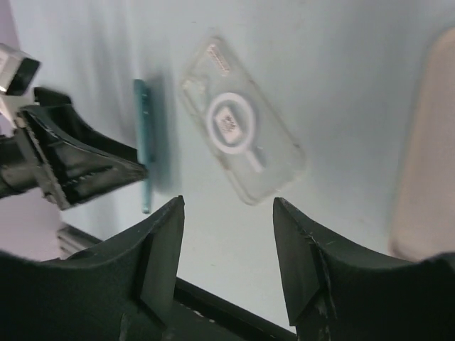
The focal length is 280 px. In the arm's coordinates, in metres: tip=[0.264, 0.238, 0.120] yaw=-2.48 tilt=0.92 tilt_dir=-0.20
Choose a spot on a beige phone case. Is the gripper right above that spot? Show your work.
Beige phone case: at (424, 214)
Spot straight below the gripper: (312, 169)
Error right in the picture: about 0.079 m
Error up in the picture: about -0.019 m
Picture right, in the arm's axes = (cos(yaw), sin(yaw)) = (cos(-2.48), sin(-2.48)) = (-0.789, -0.614)
Picture up, in the arm's axes = (-sin(yaw), cos(yaw)) = (0.614, -0.789)
Move = error right * picture right + error up * picture up = 0.079 * (-0.789, -0.614) + (-0.019) * (0.614, -0.789) = (-0.074, -0.034) m
Target = tip + move = (0.264, 0.238) + (-0.074, -0.034) = (0.190, 0.204) m
Length of the move = sqrt((-0.074)^2 + (-0.034)^2) = 0.081 m
Lined up (within 0.02 m)? 0.081 >= 0.02, so no
